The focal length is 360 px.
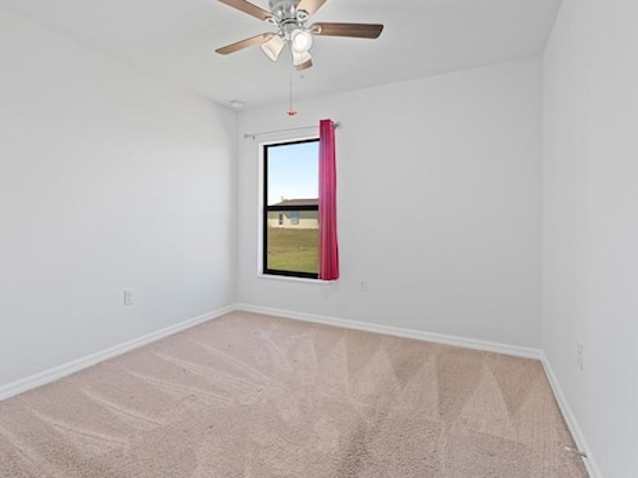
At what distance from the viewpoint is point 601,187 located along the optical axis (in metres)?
1.63

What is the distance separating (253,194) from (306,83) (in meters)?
1.43

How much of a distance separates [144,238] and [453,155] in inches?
112

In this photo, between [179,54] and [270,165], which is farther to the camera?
[270,165]

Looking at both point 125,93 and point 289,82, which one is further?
point 289,82

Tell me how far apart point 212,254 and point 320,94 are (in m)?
2.09

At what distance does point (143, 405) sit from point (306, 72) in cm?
286

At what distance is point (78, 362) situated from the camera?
254cm

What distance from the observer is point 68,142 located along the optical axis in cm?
240

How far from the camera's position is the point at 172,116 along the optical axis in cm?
329

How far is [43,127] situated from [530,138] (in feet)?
12.1

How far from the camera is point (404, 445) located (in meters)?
1.91

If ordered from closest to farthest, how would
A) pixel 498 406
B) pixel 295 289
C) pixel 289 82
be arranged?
pixel 498 406 → pixel 289 82 → pixel 295 289

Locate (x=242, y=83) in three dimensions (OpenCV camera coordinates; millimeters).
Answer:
(-754, -1514, 3348)

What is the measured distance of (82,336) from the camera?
2.58 metres

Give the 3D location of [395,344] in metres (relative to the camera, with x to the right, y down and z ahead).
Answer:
(0.64, 0.92, 3.35)

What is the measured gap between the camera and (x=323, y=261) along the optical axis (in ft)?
12.2

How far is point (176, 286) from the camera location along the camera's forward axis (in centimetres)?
343

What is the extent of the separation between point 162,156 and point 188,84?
774mm

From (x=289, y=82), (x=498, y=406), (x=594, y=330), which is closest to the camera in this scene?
(x=594, y=330)

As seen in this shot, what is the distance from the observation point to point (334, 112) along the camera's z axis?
12.3 feet

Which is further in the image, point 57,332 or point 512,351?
point 512,351

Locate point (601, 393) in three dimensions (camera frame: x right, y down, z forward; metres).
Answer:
(1.14, 0.63, 1.67)
